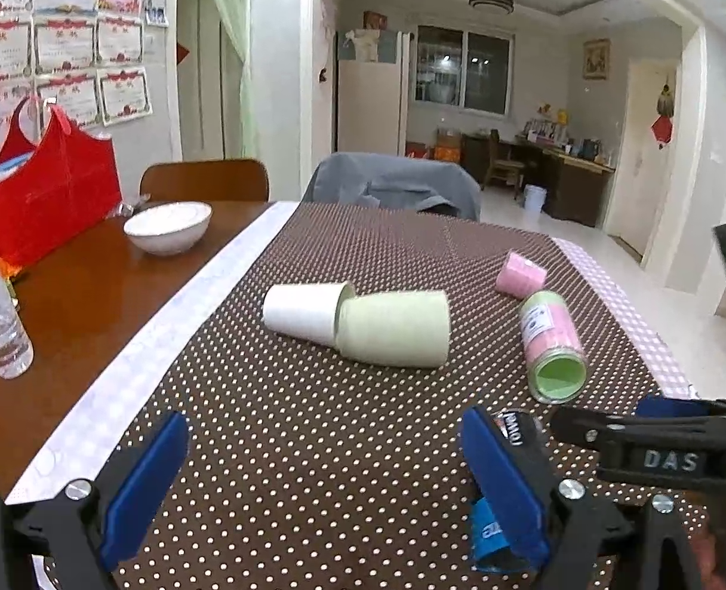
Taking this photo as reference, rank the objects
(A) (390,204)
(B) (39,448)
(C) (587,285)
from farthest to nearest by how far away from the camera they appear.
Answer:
(A) (390,204)
(C) (587,285)
(B) (39,448)

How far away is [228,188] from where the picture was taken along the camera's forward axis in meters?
0.970

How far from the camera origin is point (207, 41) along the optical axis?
1788 millimetres

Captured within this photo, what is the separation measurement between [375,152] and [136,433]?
12.756 feet

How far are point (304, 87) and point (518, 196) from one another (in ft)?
9.707

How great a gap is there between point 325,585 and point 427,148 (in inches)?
198.24

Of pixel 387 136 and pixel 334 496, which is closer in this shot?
pixel 334 496

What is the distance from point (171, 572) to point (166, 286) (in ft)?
1.346

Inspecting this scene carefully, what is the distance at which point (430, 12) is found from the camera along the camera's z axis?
375.7cm

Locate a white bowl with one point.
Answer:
(168,223)

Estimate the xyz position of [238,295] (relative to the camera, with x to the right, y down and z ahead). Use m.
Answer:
(-0.167, 0.000, 0.475)

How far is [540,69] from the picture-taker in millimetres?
3930

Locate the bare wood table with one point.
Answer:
(79, 306)

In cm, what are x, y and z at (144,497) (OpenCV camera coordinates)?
(-5.5, 5.2, 7.1)

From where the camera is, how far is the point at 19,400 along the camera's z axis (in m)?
0.260

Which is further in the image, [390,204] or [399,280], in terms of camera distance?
[390,204]

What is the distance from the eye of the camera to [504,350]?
416 millimetres

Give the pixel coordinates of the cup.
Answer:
(496,527)

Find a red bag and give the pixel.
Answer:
(43, 199)

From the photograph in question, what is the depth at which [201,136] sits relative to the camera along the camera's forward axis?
2101 millimetres

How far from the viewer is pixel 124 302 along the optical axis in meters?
0.445
